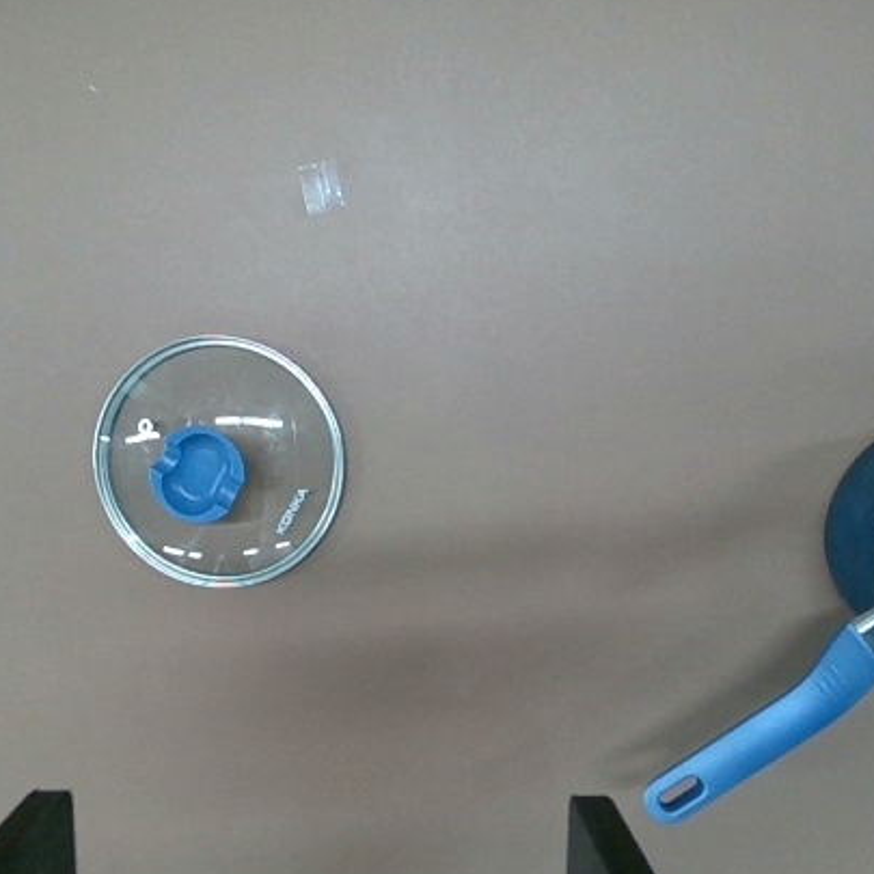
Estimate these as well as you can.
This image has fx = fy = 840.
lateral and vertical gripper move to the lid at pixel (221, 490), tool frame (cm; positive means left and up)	[9, 3]
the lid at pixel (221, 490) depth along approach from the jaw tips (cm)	36
